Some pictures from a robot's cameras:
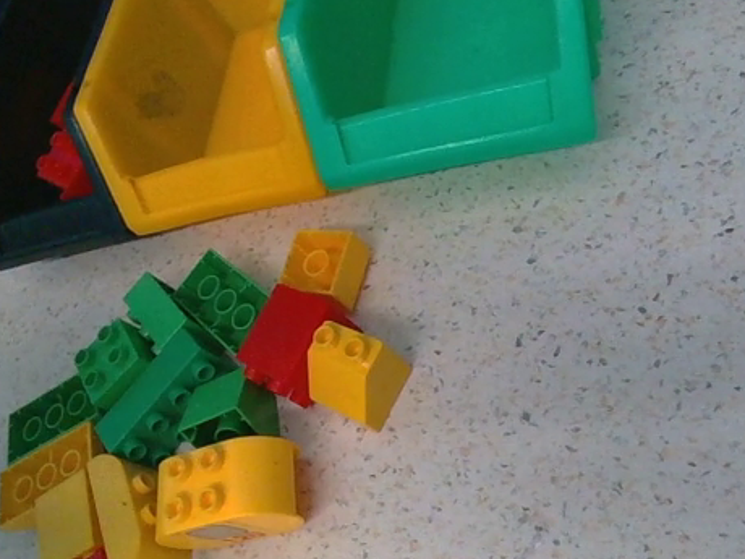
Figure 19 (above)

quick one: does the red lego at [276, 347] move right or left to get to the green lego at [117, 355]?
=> left
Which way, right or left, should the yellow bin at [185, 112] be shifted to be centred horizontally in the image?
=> right
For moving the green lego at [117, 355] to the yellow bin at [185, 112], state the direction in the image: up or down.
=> up
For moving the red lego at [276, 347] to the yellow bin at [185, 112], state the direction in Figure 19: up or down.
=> up
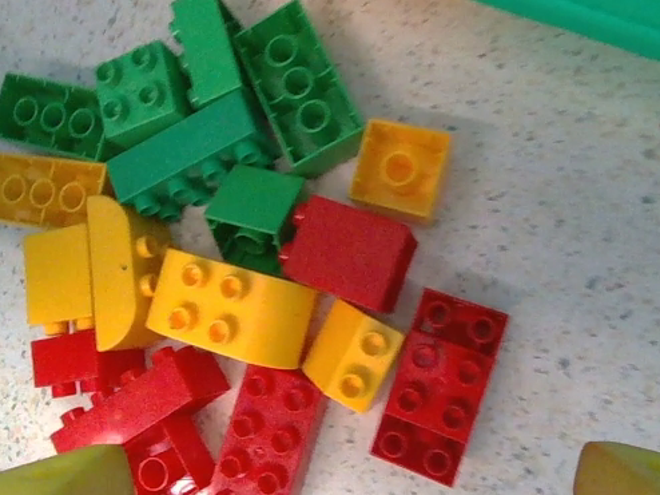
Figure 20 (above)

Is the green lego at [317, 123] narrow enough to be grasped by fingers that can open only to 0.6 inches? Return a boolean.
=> false
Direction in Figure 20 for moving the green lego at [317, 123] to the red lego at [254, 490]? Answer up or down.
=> down
